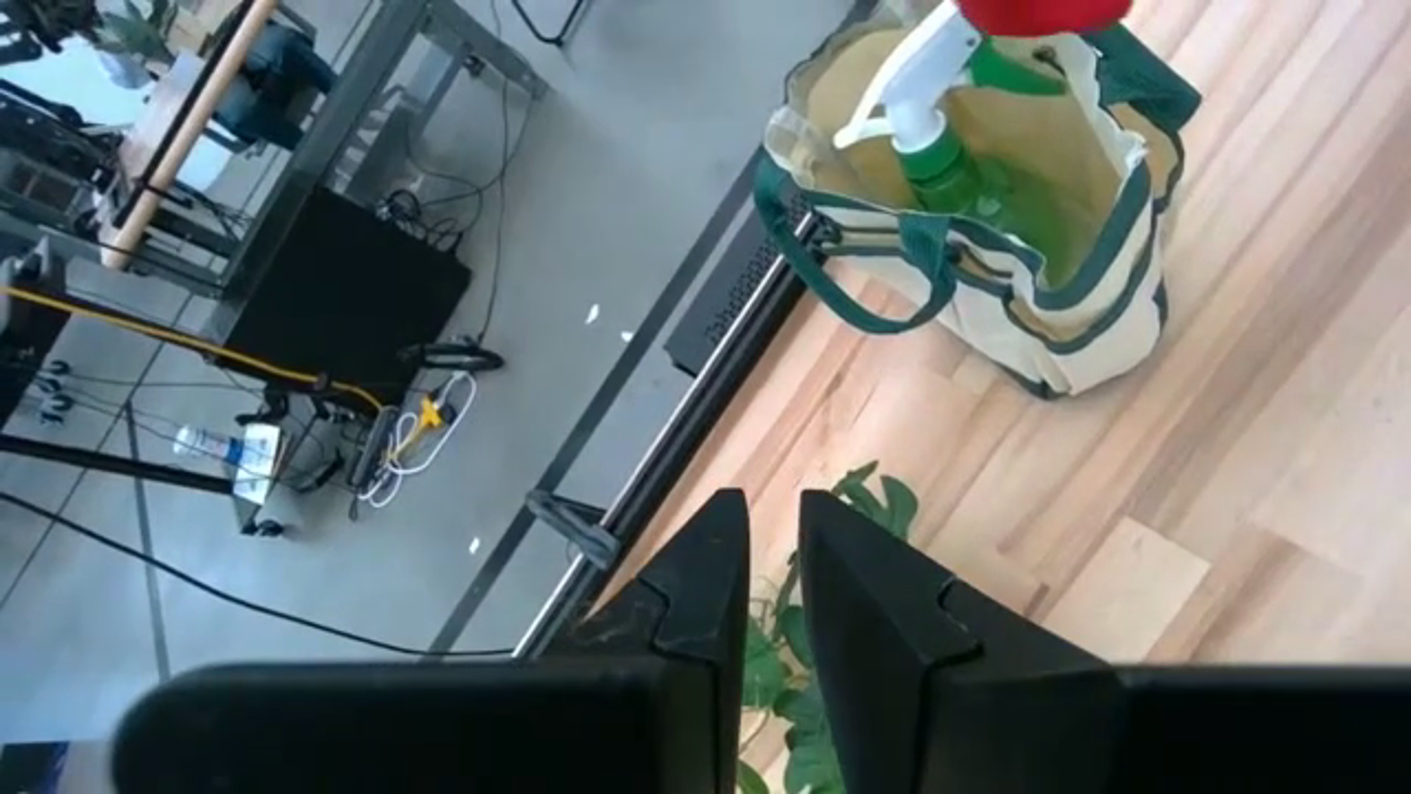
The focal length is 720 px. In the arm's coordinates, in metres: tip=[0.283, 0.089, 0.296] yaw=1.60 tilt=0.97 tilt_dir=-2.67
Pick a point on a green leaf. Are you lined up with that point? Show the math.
Green leaf: at (766, 673)
Where the gripper would land if lowered vertically: (1084, 700)
Error right in the picture ≈ -0.119 m
Error up in the picture ≈ 0.011 m
Picture right, in the arm's axes = (cos(yaw), sin(yaw)) = (cos(1.60), sin(1.60)) = (-0.029, 1.000)
Picture up, in the arm's axes = (-sin(yaw), cos(yaw)) = (-1.000, -0.029)
Move = error right * picture right + error up * picture up = -0.119 * (-0.029, 1.000) + 0.011 * (-1.000, -0.029) = (-0.008, -0.119) m
Target = tip + move = (0.283, 0.089) + (-0.008, -0.119) = (0.275, -0.030) m
Length of the move = sqrt((-0.008)^2 + (-0.119)^2) = 0.119 m
Lined up (within 0.02 m)? 0.119 >= 0.02, so no
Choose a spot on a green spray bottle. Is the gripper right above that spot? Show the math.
Green spray bottle: at (949, 56)
Where the gripper would land if lowered vertically: (1084, 700)
Error right in the picture ≈ 0.027 m (as if seen from straight overhead; perspective puts the point's pixel left of the landing spot)
Error up in the picture ≈ 0.253 m
Picture right, in the arm's axes = (cos(yaw), sin(yaw)) = (cos(1.60), sin(1.60)) = (-0.029, 1.000)
Picture up, in the arm's axes = (-sin(yaw), cos(yaw)) = (-1.000, -0.029)
Move = error right * picture right + error up * picture up = 0.027 * (-0.029, 1.000) + 0.253 * (-1.000, -0.029) = (-0.254, 0.020) m
Target = tip + move = (0.283, 0.089) + (-0.254, 0.020) = (0.029, 0.109) m
Length of the move = sqrt((-0.254)^2 + 0.020^2) = 0.255 m
Lined up (within 0.02 m)? 0.255 >= 0.02, so no
